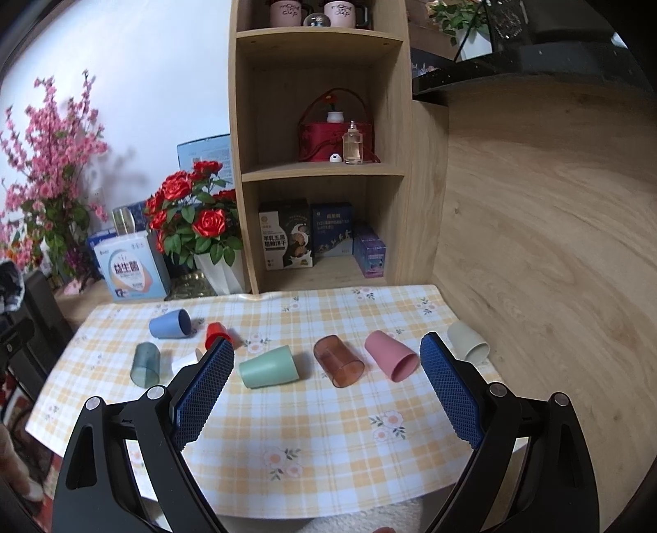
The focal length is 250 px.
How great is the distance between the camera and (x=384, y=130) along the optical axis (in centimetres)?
68.3

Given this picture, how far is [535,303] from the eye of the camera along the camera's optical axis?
348mm

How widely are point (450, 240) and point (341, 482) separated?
2.087 feet

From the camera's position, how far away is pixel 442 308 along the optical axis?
26.49 inches

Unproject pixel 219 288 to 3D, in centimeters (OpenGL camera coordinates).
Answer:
(-32.0, -4.8, -73.1)

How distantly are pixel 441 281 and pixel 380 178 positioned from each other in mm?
387

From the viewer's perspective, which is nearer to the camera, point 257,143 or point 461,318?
point 461,318

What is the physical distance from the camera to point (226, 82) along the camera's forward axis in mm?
709

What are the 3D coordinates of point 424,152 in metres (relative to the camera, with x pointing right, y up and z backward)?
(0.264, 0.318, -0.579)

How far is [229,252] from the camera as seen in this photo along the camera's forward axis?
1.951ft

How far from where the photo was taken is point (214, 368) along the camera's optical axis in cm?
9.1

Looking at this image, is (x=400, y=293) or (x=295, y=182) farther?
(x=295, y=182)

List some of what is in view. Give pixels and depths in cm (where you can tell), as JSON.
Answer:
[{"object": "brown clear cup", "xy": [339, 361]}, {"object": "pink cup", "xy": [392, 355], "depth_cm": 45.5}, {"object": "wood wall", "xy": [554, 246]}, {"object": "green cup", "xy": [269, 367], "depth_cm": 44.2}, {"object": "beige cup", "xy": [468, 342], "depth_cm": 46.4}]

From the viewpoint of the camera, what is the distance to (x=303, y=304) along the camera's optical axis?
707mm

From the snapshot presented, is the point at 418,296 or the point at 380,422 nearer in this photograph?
the point at 380,422

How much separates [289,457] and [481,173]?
0.69m

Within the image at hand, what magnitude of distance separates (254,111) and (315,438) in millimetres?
924

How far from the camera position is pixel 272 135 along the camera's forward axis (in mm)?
814
